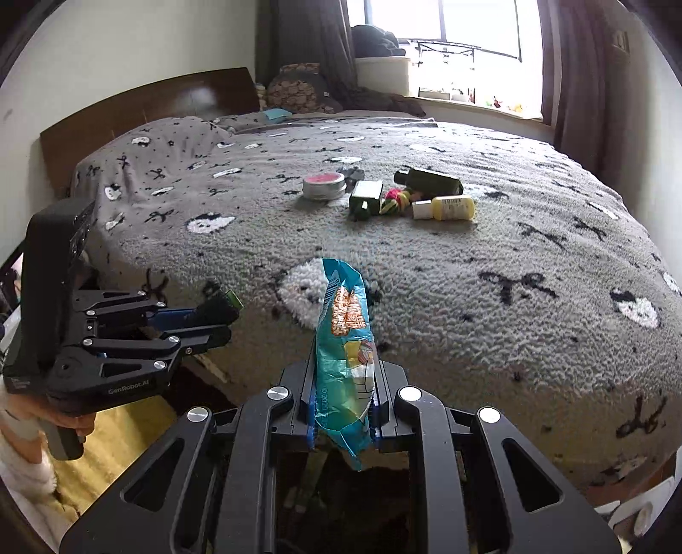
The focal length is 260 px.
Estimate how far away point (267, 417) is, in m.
0.065
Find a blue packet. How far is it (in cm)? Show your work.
Location: (346, 350)
Opposite edges: (317, 362), (375, 363)
Apparent size = √((375 - 317)² + (363 - 362)²) = 58 px
Actual size ≈ 2.0 cm
Depth = focal length × actual size / apparent size = 260 × 2.0 / 58 = 9.0 cm
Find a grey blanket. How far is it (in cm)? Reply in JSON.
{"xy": [543, 310], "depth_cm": 18.0}
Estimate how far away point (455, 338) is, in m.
0.183
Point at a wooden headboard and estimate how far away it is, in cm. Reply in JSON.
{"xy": [209, 95], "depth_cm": 120.4}
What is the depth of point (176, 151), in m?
0.791
